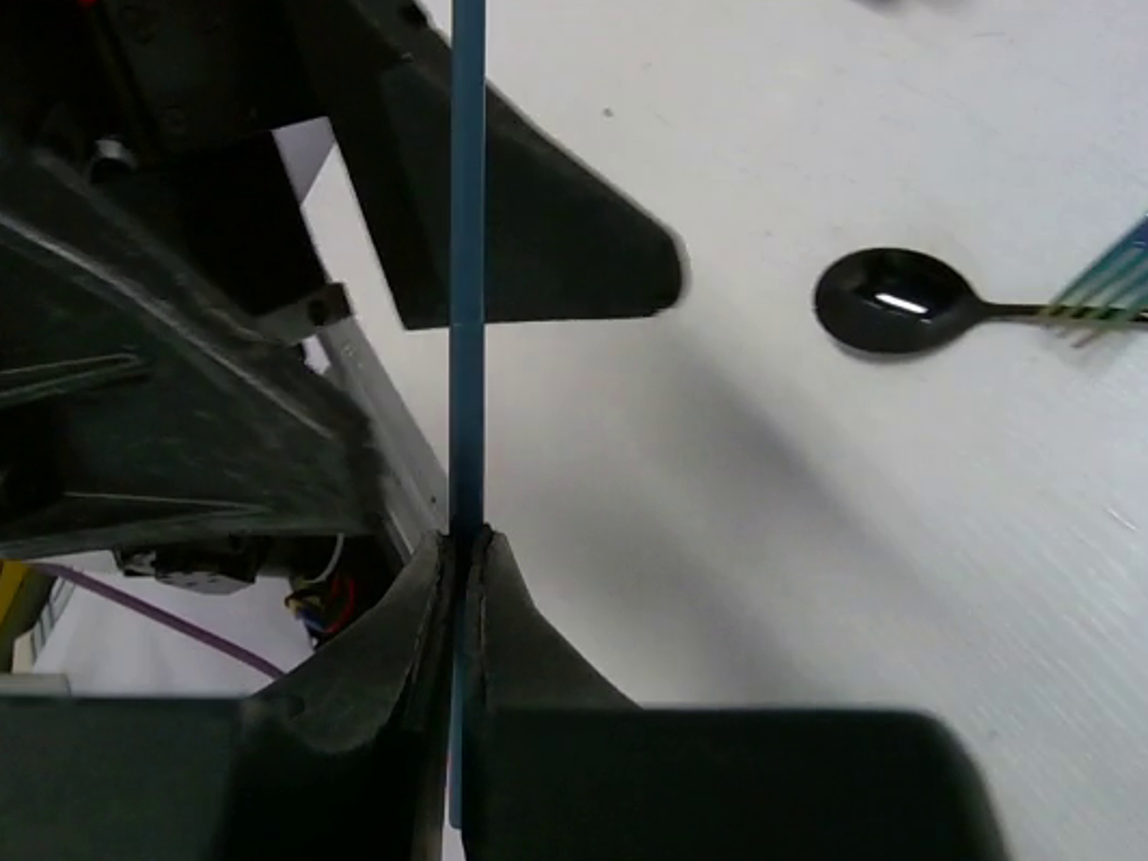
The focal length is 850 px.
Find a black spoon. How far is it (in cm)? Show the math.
Position in the image: (885, 301)
Edge pixels: (928, 255), (928, 350)
Span in the image = 350 - 255 = 95 px
Actual span ≈ 3.4 cm
Distance from the camera = focal length × actual span / span in the image = 850 × 3.4 / 95 = 30.4 cm
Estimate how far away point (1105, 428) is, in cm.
26.0
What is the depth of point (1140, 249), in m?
0.259
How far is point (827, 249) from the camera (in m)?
0.339
